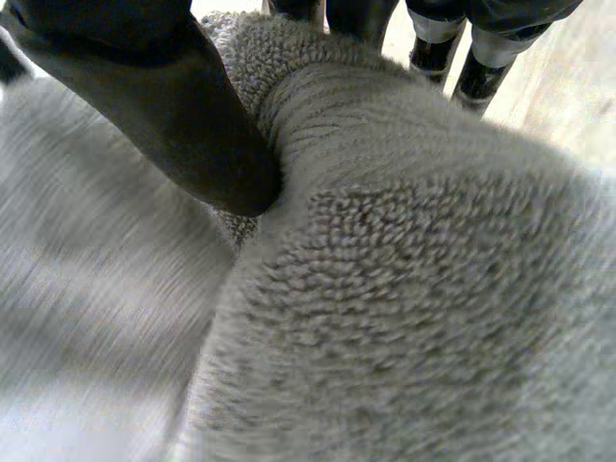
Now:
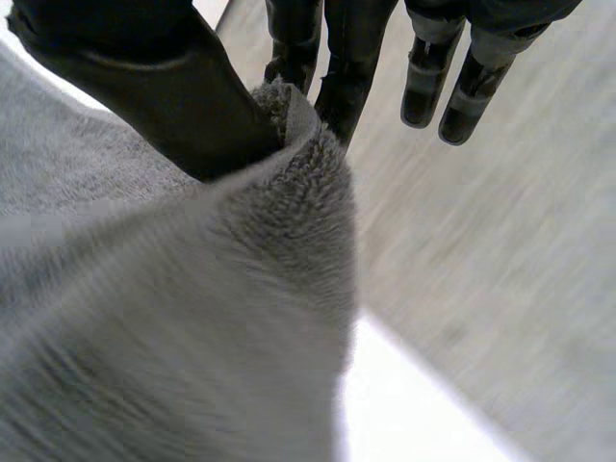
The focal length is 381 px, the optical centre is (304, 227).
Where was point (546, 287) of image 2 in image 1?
out of view
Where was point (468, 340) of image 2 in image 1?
out of view
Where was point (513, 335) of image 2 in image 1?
out of view
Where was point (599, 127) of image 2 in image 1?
out of view
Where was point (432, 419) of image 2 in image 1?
out of view
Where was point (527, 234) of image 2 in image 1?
out of view
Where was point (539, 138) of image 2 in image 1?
out of view
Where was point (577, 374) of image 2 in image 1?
out of view
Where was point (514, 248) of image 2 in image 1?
out of view
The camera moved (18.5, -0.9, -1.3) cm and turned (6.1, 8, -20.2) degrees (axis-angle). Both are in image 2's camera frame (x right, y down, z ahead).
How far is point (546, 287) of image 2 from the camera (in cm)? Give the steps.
Same point in image 1: out of view, so can't triangulate
Depth ≈ 48.6 cm
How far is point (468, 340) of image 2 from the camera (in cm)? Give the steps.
Same point in image 1: out of view, so can't triangulate
Depth ≈ 52.9 cm
